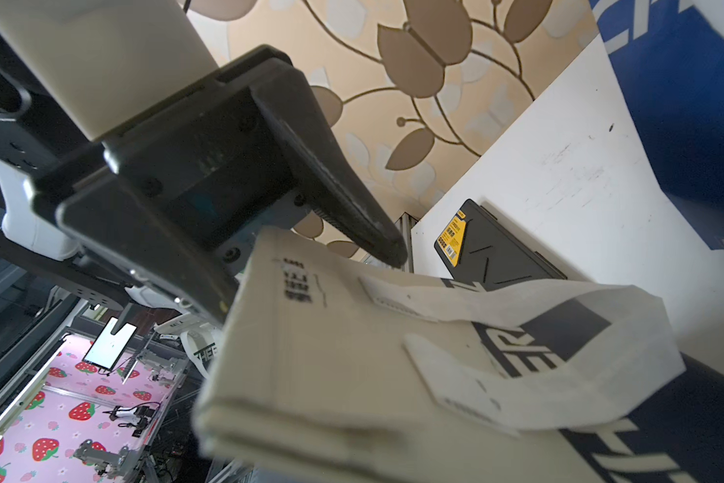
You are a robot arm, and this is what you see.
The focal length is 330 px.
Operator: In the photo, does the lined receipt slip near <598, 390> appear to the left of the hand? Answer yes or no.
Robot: no
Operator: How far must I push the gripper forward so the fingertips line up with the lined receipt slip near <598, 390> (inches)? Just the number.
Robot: 0.7
